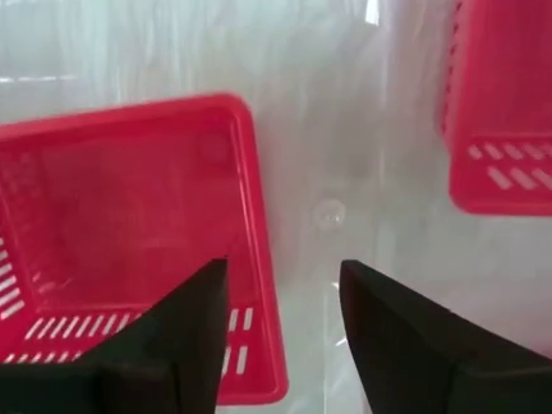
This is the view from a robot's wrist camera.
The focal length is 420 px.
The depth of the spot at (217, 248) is 19.3 cm.
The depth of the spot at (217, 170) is 18.2 cm.
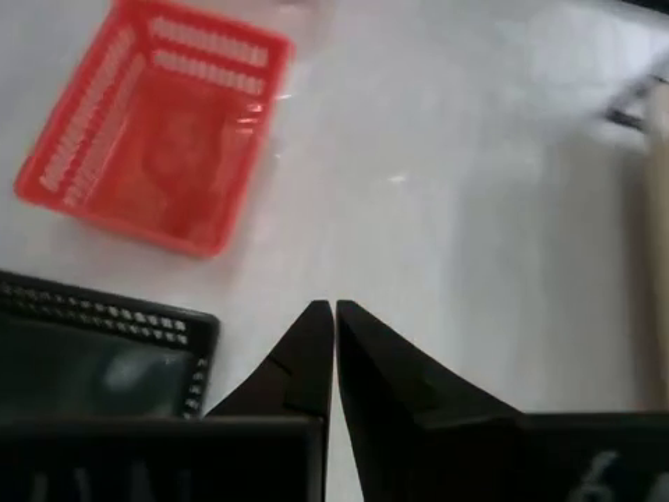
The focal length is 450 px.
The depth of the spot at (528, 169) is 35.0 cm.
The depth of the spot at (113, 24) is 26.2 cm.
